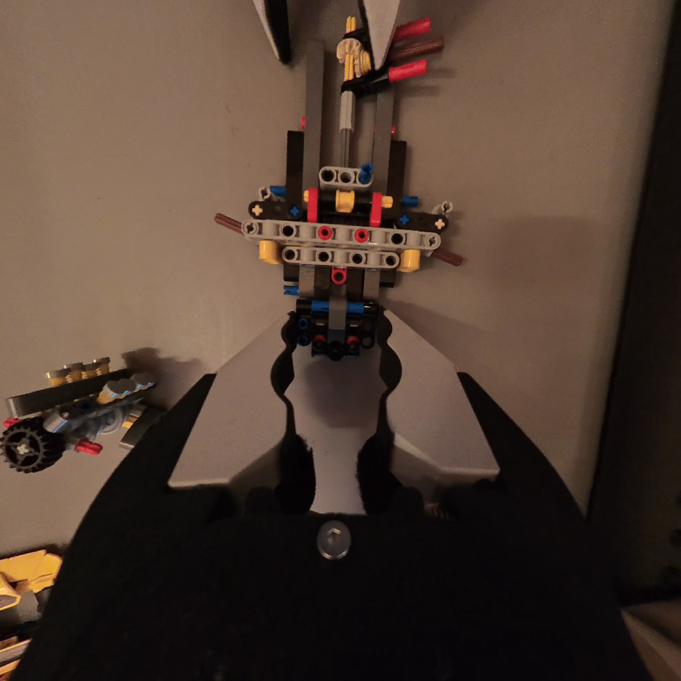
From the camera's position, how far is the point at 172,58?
0.142m

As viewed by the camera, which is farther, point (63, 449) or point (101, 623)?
point (63, 449)

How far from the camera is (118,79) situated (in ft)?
0.472

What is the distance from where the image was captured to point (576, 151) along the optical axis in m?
0.145

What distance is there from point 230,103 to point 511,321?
18.6 cm

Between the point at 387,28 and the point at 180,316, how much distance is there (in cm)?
16.1

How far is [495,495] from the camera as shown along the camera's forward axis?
6.0 centimetres

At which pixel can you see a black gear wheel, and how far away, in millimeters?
(38, 434), 109 millimeters

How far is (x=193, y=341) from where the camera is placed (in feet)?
0.528

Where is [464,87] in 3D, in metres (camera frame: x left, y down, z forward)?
(-0.062, -0.126, 0.142)

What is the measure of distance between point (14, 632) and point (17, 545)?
0.057 m

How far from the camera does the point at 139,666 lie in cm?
3.7

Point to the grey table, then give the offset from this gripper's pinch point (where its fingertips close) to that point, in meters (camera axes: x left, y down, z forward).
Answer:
(147, 147), offset (0.100, -0.085, -0.005)

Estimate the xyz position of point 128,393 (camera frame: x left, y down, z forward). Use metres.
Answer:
(0.100, 0.025, 0.135)

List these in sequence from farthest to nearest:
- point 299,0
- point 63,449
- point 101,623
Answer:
point 299,0 > point 63,449 > point 101,623

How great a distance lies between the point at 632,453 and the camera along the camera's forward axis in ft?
0.484

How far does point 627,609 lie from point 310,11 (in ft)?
1.109

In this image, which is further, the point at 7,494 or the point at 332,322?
the point at 7,494

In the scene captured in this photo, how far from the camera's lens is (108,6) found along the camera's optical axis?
0.459 ft
